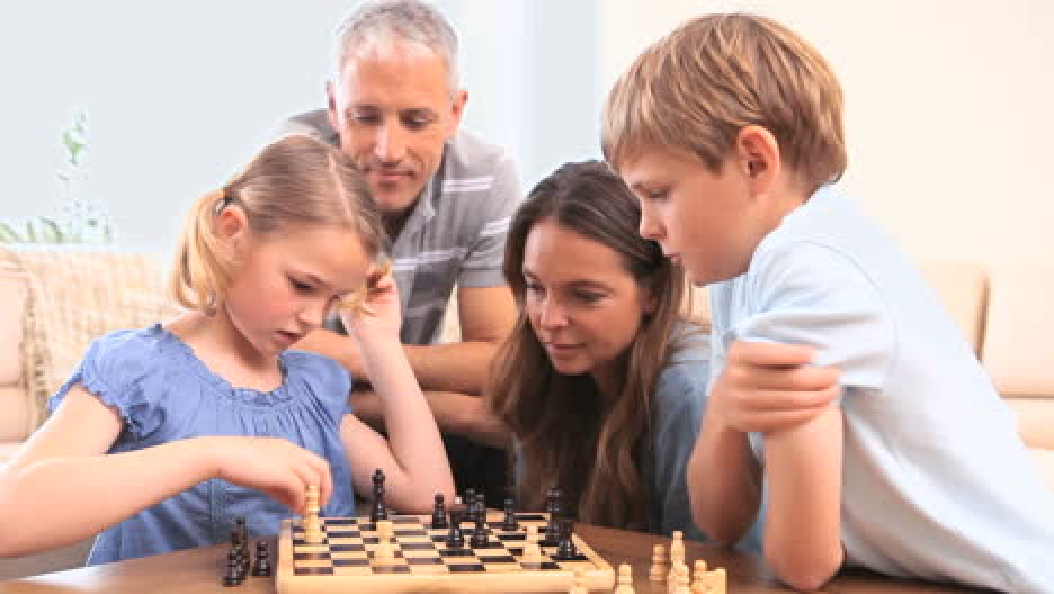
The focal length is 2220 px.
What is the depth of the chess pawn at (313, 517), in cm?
185.0
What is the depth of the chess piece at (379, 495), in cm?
192.7
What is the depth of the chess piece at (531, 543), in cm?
180.9
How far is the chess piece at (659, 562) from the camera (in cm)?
180.3
